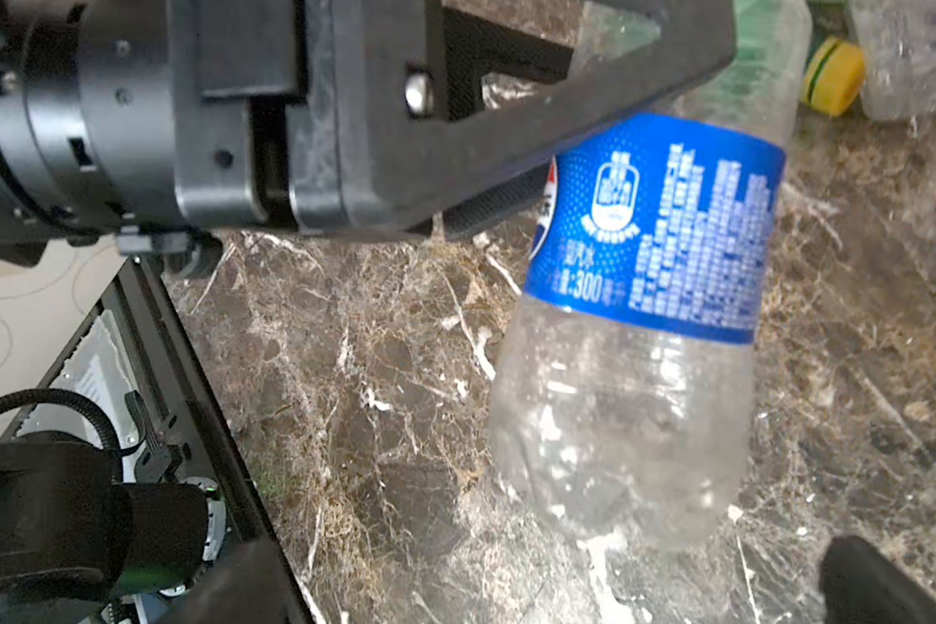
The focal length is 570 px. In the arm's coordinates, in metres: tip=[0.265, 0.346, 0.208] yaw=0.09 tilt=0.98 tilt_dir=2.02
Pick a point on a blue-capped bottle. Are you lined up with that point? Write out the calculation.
Blue-capped bottle: at (622, 397)
Spot straight below the gripper: (749, 535)
Gap right in the picture ≈ 0.008 m, ignoring height (the point only appears left of the landing spot because of the viewpoint)
Gap up in the picture ≈ 0.028 m
Picture right, in the arm's axes = (cos(yaw), sin(yaw)) = (cos(0.09), sin(0.09)) = (0.996, 0.090)
Picture up, in the arm's axes = (-sin(yaw), cos(yaw)) = (-0.090, 0.996)
Move = gap right · picture right + gap up · picture up = 0.008 · (0.996, 0.090) + 0.028 · (-0.090, 0.996) = (0.005, 0.029) m
Goal = tip + move = (0.265, 0.346) + (0.005, 0.029) = (0.270, 0.375) m
Length of the move = √(0.005² + 0.029²) = 0.029 m
Lined up (within 0.02 m)? 0.029 ≥ 0.02, so no
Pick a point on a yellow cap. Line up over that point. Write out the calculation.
Yellow cap: at (835, 70)
Spot straight below the gripper: (749, 535)
Gap right in the picture ≈ 0.073 m
Gap up in the picture ≈ 0.181 m
Picture right, in the arm's axes = (cos(yaw), sin(yaw)) = (cos(0.09), sin(0.09)) = (0.996, 0.090)
Picture up, in the arm's axes = (-sin(yaw), cos(yaw)) = (-0.090, 0.996)
Move = gap right · picture right + gap up · picture up = 0.073 · (0.996, 0.090) + 0.181 · (-0.090, 0.996) = (0.056, 0.187) m
Goal = tip + move = (0.265, 0.346) + (0.056, 0.187) = (0.321, 0.533) m
Length of the move = √(0.056² + 0.187²) = 0.195 m
Lined up already (within 0.02 m)? 0.195 ≥ 0.02, so no
